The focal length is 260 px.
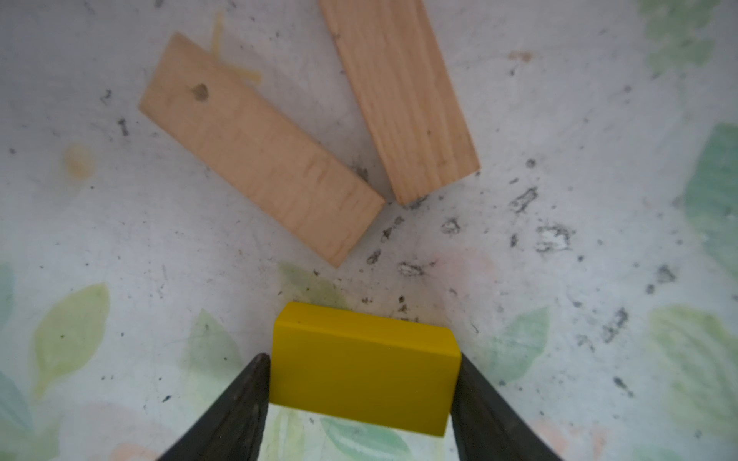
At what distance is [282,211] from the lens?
0.078m

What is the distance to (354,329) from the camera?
8.6 centimetres

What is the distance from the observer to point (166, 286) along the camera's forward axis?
0.336ft

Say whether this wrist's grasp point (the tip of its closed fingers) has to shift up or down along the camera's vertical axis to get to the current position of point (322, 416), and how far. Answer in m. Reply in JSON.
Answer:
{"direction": "down", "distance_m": 0.024}

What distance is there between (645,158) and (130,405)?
0.700 ft

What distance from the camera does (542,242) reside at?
0.087m

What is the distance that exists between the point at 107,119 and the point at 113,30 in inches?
1.09

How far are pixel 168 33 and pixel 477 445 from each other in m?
0.155

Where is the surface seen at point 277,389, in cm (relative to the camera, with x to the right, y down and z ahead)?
(-2.7, 5.2, 8.6)

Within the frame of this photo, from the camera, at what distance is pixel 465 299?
92mm

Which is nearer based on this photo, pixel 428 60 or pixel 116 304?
pixel 428 60

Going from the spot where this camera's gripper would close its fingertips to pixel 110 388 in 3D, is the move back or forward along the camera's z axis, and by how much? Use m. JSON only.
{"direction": "forward", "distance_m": 0.019}

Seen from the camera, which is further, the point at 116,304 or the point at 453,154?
the point at 116,304

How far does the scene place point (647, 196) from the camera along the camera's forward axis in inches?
3.22

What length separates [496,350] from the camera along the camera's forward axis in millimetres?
95

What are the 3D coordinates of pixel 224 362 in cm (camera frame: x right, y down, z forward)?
(-5.5, 5.4, 10.6)

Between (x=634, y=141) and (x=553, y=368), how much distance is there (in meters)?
0.075

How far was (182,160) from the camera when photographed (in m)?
0.093

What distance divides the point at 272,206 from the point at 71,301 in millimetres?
104

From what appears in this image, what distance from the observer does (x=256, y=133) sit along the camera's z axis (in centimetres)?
7.5

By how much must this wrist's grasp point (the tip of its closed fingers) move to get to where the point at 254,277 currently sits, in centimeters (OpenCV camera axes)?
(-3.9, -3.1, 0.4)

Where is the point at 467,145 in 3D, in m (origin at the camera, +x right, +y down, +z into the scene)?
(0.029, -0.019, 0.071)

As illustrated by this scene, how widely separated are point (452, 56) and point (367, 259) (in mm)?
67

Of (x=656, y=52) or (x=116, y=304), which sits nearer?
(x=656, y=52)

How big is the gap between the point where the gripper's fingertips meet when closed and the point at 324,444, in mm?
41
